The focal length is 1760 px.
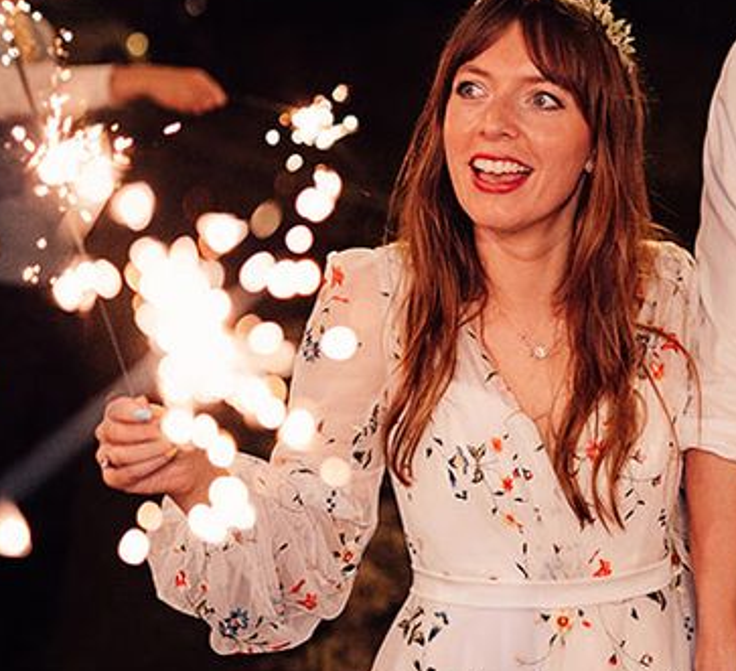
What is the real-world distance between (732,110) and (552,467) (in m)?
0.62

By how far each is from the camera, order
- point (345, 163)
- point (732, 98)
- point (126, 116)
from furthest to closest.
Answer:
point (345, 163)
point (126, 116)
point (732, 98)

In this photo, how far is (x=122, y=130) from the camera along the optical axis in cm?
985

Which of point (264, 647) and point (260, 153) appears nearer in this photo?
point (264, 647)

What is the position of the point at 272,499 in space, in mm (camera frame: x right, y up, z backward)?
(-151, -261, -2797)

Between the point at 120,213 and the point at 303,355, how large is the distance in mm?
5144

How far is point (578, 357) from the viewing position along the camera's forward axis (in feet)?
9.37

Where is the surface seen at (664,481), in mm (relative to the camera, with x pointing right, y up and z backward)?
(470, -232, -2807)

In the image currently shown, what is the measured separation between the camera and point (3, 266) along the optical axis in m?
4.96

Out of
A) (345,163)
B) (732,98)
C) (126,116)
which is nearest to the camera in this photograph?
(732,98)

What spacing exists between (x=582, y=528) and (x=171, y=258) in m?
0.84

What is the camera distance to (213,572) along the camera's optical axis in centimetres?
277

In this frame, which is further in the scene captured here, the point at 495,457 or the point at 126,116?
the point at 126,116

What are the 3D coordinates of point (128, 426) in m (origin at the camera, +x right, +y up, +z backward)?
(-0.35, -0.13, -2.59)

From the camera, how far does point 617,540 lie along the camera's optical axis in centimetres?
277

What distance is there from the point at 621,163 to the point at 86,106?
99.7 inches

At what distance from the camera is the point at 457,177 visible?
2847 millimetres

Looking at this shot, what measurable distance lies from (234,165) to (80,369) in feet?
23.8

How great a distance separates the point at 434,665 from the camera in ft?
9.02

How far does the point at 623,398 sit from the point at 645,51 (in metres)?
10.8

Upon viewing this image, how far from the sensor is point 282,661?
5.71 meters

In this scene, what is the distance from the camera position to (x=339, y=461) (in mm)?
2851

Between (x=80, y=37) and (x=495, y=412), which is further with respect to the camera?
(x=80, y=37)
